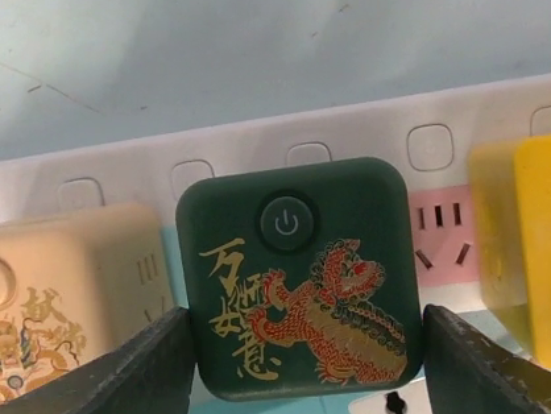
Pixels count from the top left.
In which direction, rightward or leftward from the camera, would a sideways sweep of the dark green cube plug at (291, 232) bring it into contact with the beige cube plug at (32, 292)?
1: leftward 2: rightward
1

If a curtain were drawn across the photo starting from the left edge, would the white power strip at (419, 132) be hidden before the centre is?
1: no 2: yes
1

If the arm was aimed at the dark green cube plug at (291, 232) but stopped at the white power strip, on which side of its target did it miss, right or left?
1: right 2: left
1

